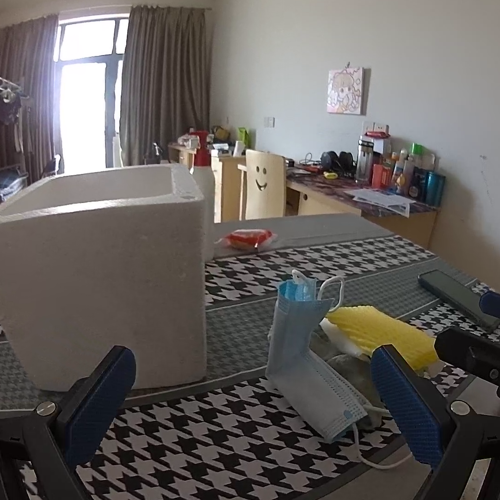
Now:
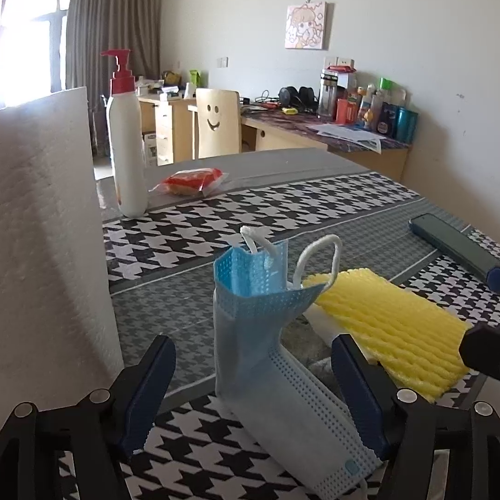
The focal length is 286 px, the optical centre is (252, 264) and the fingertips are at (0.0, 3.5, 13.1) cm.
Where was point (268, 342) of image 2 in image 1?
[301, 343]
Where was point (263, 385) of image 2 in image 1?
[297, 369]
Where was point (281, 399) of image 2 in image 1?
[308, 378]
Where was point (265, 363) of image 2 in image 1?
[298, 357]
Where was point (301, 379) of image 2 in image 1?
[321, 366]
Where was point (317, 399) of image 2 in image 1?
[332, 378]
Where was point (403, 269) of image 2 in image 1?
[406, 312]
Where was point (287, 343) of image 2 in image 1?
[313, 349]
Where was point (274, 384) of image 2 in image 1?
[303, 368]
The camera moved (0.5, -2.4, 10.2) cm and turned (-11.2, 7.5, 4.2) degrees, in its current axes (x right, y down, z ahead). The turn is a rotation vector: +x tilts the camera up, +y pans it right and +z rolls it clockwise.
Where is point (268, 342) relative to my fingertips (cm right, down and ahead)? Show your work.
In image 1: (301, 343)
Lens distortion: small
With the camera's turn undone = (301, 343) rotated by (11.2, -7.5, -4.2) degrees = (265, 282)
Shift in y = 282 - 342 = -60 px
Pixels from centre = 282 - 264 = 18 px
Depth = (focal length · move down - pixels from centre · move ahead) / shift = (286 · (-2.4) - 18 · 10.2) / (-60) = (-686.4 - 183.6) / (-60) = -870 / (-60) = 14.5 cm
Right of the camera = (x - centre x) · depth / focal length = (268 - 252) · 14.5 / 286 = 0.8 cm
Down from the camera = (y - centre y) · depth / focal length = (342 - 264) · 14.5 / 286 = 4.0 cm
Offset = (right, down, depth) - fingertips = (0.8, 4.0, 14.5) - (0.0, 3.5, 13.1) = (0.8, 0.5, 1.4) cm
Between the fingers? maybe
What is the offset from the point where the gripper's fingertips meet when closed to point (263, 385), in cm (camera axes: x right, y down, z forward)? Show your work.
In image 1: (297, 369)
Lens distortion: small
With the camera's turn undone = (297, 369) rotated by (11.2, -7.5, -4.2) degrees = (263, 306)
Shift in y = 306 - 385 = -79 px
Pixels from centre = 306 - 264 = 42 px
Depth = (focal length · move down - pixels from centre · move ahead) / shift = (286 · (-2.4) - 42 · 10.2) / (-79) = (-686.4 - 428.4) / (-79) = -1114.8 / (-79) = 14.1 cm
Right of the camera ≈ 0.6 cm
Down from the camera ≈ 6.4 cm
Offset = (right, down, depth) - fingertips = (0.6, 6.4, 14.1) - (0.0, 3.5, 13.1) = (0.6, 2.9, 1.0) cm
Between the fingers? no
